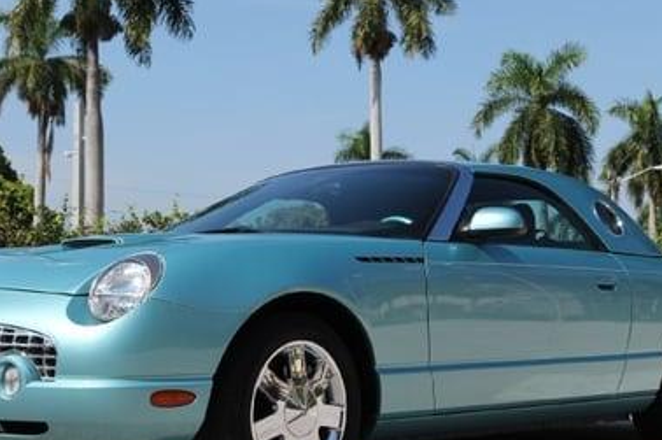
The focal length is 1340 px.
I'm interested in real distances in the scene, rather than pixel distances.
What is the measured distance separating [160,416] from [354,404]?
2.88 ft

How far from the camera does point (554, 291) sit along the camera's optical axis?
245 inches

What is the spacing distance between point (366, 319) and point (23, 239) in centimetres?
609

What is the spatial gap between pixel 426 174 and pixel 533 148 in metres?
56.6

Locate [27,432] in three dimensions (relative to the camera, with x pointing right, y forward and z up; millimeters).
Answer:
(-1094, 4838, -763)

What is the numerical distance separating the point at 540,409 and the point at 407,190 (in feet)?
3.85

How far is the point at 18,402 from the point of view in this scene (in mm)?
4754

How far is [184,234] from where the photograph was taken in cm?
590

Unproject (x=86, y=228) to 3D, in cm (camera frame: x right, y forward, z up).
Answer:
(-206, 1130, -7)

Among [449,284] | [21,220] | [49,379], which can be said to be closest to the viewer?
[49,379]

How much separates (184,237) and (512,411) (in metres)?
1.72

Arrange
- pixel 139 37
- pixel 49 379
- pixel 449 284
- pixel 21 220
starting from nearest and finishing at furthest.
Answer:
pixel 49 379 < pixel 449 284 < pixel 21 220 < pixel 139 37

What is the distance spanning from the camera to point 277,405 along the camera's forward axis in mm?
5062

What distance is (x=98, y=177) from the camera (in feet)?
140

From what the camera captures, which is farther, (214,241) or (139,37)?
(139,37)

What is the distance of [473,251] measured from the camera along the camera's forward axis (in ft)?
19.5

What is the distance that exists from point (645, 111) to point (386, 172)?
2902 inches

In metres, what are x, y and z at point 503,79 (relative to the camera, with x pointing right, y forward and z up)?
(8.10, 62.80, 6.58)

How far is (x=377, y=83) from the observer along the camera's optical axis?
48.4 metres

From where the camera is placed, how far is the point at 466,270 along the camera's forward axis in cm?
583

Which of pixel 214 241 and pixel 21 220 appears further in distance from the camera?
pixel 21 220

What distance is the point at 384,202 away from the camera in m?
6.06

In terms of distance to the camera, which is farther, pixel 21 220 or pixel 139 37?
pixel 139 37
